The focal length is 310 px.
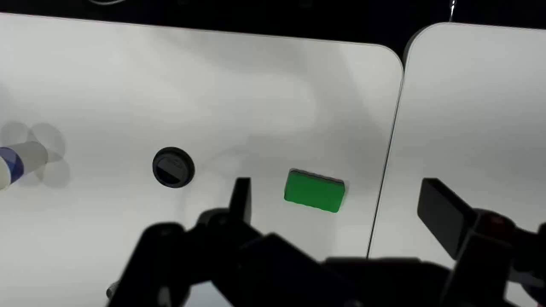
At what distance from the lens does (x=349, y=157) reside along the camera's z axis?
56.4 cm

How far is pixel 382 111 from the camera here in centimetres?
53.4

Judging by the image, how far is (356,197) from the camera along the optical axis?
1.925 feet

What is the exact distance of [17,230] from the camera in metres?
0.66

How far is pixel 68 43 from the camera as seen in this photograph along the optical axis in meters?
0.54

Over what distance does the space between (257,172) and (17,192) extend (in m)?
0.49

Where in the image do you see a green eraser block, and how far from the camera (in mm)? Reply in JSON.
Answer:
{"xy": [314, 190], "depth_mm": 575}

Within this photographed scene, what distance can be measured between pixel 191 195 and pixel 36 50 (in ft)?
1.20

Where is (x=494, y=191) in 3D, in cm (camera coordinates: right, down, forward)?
(39.2, 6.5, 56.3)

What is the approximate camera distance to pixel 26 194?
0.63 m

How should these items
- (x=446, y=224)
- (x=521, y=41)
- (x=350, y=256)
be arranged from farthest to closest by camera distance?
(x=350, y=256), (x=521, y=41), (x=446, y=224)

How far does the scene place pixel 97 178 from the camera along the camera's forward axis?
0.61 meters

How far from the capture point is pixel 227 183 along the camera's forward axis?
1.957ft

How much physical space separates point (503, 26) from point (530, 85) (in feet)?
0.34

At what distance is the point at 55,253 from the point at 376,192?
2.246 ft

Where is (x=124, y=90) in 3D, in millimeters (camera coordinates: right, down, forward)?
(-266, -114, 552)

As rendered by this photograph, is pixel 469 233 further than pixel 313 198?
No
